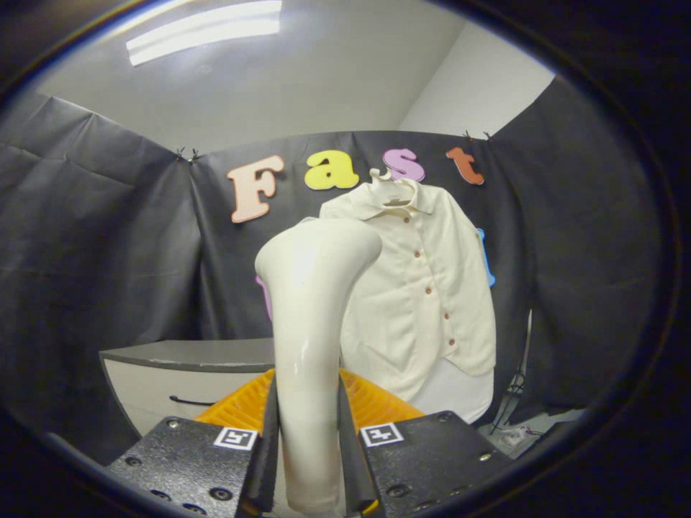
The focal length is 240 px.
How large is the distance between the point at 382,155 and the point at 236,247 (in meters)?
0.836

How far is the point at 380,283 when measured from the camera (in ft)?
1.649

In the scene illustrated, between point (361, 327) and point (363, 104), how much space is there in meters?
2.316

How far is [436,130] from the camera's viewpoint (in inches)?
63.02

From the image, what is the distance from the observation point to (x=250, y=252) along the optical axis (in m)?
0.841

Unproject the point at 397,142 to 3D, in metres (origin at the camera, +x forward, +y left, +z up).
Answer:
(1.094, -0.302, 0.709)

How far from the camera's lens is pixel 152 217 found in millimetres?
639

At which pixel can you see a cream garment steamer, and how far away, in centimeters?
(308, 324), 11.1 centimeters

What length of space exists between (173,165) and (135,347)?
88.8 centimetres

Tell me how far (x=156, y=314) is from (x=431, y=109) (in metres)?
2.447

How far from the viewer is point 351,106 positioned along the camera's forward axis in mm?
1816

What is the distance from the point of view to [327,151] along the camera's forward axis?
100.7cm

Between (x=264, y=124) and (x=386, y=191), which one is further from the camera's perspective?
(x=264, y=124)

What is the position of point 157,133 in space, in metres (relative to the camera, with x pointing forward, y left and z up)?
(1.365, 1.674, 1.423)

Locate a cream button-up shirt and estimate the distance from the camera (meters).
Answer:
(427, 288), 0.506 meters

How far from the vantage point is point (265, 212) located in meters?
0.880

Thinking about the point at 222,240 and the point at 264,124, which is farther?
the point at 264,124

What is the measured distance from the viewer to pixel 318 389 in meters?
0.096

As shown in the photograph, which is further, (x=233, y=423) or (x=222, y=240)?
(x=222, y=240)

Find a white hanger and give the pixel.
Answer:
(385,184)
